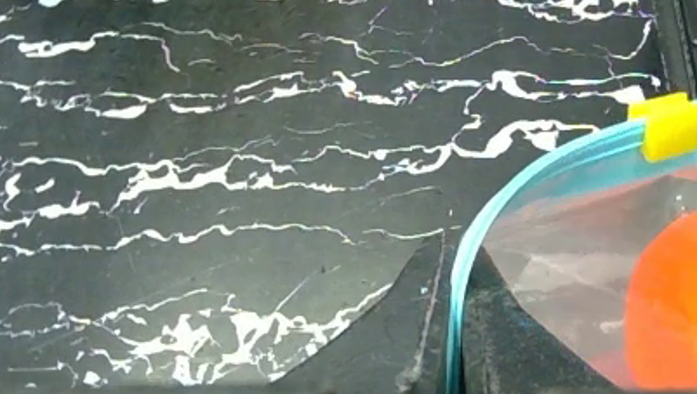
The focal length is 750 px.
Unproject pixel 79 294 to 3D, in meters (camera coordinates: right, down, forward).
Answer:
(-0.143, 0.052, 0.435)

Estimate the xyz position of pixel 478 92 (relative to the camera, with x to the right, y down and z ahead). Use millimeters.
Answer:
(81, -64, 457)

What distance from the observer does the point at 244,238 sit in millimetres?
434

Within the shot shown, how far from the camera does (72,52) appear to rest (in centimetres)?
52.9

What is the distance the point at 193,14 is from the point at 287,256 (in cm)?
20.2

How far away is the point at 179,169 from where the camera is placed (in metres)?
0.466

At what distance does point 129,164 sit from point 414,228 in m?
0.179

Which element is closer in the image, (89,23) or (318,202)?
(318,202)

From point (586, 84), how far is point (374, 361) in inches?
15.51

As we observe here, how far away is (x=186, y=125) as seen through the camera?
48.2cm

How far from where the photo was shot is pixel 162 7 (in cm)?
53.8

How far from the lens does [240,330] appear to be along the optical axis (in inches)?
16.04

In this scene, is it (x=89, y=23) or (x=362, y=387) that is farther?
(x=89, y=23)

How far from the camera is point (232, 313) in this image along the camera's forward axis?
1.357ft

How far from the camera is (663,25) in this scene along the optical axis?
0.459 m

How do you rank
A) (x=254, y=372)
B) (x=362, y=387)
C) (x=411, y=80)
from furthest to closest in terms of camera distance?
(x=411, y=80)
(x=254, y=372)
(x=362, y=387)

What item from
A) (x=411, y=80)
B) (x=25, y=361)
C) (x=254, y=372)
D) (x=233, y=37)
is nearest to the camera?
(x=254, y=372)

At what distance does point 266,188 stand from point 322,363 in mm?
359

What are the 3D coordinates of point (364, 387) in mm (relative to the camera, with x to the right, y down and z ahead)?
(2, 20, 82)

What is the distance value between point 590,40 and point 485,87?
0.077 metres

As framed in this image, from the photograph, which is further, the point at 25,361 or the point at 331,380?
the point at 25,361

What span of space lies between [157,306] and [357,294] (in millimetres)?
107

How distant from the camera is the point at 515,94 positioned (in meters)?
0.451
